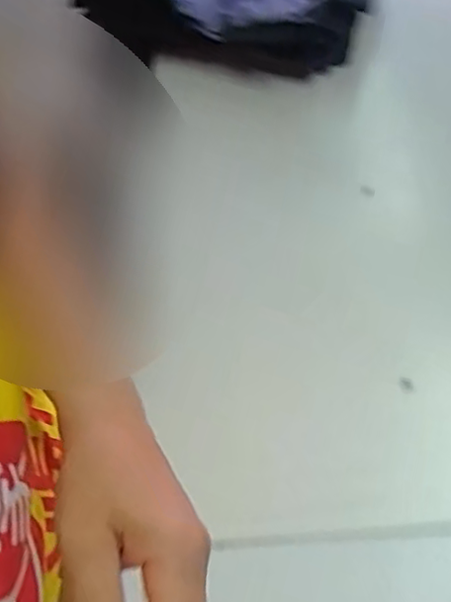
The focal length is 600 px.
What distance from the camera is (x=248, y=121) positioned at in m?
0.850

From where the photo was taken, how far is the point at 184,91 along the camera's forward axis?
2.832 feet

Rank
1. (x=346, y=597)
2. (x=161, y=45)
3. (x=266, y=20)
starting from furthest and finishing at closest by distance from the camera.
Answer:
(x=161, y=45) > (x=266, y=20) > (x=346, y=597)

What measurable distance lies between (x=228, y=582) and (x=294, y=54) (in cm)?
61.2

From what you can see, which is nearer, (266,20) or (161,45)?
(266,20)

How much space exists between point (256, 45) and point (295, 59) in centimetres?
5.4

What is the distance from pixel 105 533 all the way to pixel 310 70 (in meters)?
0.663

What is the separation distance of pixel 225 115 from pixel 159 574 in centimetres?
72.5

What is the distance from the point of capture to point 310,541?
1.497 feet

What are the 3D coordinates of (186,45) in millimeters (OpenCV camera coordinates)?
(-49, -332, 791)

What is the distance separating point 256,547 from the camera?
0.458 metres

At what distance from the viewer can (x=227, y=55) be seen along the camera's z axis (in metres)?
0.773

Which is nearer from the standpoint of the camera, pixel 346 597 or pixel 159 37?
pixel 346 597

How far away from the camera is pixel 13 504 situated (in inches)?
11.61

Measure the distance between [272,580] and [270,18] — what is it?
24.84 inches

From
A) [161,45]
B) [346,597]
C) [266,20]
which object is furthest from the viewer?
[161,45]

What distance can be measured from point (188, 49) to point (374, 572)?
2.156ft

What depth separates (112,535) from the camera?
10.34 inches

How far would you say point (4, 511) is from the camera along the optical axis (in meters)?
0.289

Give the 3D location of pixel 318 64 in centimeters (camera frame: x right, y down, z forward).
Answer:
(12.2, -30.5, 76.7)

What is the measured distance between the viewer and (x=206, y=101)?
2.839 ft

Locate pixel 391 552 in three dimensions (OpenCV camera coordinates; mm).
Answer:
(126, 191, 444)
